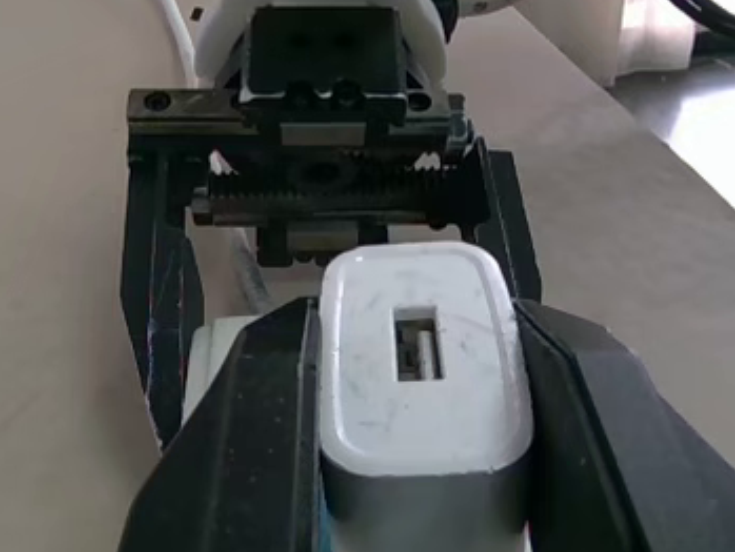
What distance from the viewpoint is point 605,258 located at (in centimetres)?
23.8

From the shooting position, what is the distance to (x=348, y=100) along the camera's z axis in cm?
18.0

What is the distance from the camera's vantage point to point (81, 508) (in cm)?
18.9

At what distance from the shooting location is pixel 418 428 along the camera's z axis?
3.41 inches

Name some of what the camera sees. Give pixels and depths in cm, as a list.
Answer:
- white charger (424, 496): 8.5 cm

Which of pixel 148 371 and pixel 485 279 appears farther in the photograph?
pixel 148 371

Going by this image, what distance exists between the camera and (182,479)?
70 mm

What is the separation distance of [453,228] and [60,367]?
0.118m

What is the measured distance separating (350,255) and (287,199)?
0.290 feet

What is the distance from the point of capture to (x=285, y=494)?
68 mm

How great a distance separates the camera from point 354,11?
0.183 m

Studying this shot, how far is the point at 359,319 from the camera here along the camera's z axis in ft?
0.329

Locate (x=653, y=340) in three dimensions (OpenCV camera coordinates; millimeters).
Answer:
(71, 16, 212)

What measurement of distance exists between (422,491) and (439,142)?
0.116 meters

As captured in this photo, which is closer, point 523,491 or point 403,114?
point 523,491

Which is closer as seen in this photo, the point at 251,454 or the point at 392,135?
the point at 251,454

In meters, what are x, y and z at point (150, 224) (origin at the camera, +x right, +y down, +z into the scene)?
(-0.046, -0.011, 0.175)

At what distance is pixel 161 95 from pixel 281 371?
11.7cm
